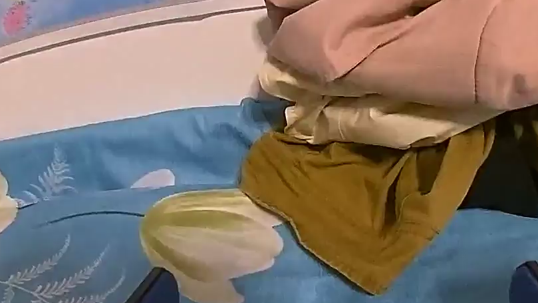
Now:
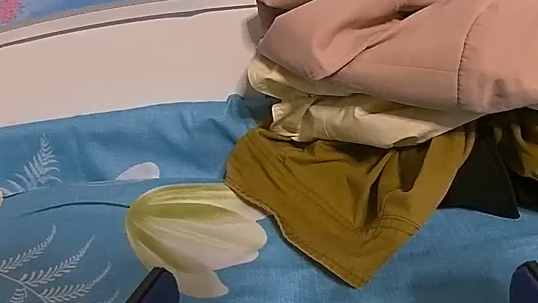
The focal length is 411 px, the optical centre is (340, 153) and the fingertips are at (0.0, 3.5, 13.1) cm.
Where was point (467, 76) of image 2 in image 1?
[485, 72]
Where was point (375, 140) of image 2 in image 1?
[392, 141]
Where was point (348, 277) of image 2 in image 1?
[367, 284]
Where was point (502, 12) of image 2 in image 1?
[518, 4]
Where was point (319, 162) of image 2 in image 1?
[335, 165]
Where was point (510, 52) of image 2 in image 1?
[528, 46]
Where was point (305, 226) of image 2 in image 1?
[322, 232]
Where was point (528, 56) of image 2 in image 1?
out of view
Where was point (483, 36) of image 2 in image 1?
[500, 29]
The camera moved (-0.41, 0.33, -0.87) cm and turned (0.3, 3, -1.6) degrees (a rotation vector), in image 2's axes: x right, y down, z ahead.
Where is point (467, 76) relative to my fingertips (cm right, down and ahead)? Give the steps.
In image 1: (485, 72)
Lens distortion: small
Without the rotation = (485, 72) rotated by (-0.3, -3, 1.6) degrees = (463, 79)
Shift in x = 463 - 467 = -4 px, too small to triangulate
Estimated depth ≈ 23.3 cm
Right of the camera ≈ 7.6 cm
Down from the camera ≈ -4.5 cm
From the fingertips = (right, down, depth) - fingertips = (7.6, -4.5, 23.3) - (0.0, 3.5, 13.1) = (7.6, -8.0, 10.2) cm
Between the fingers? no
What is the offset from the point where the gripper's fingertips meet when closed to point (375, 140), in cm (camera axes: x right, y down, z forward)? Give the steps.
In image 1: (392, 141)
Lens distortion: small
Without the rotation = (392, 141) rotated by (-0.3, -3, 1.6) degrees = (371, 144)
Shift in x = 371 - 375 = -4 px, too small to triangulate
Estimated depth ≈ 29.3 cm
Right of the camera = (x - centre x) · depth / focal length = (375 - 340) · 29.3 / 411 = 2.5 cm
Down from the camera = (y - centre y) · depth / focal length = (140 - 153) · 29.3 / 411 = -0.9 cm
From the fingertips = (right, down, depth) - fingertips = (2.5, -0.9, 29.3) - (0.0, 3.5, 13.1) = (2.5, -4.4, 16.2) cm
Between the fingers? no
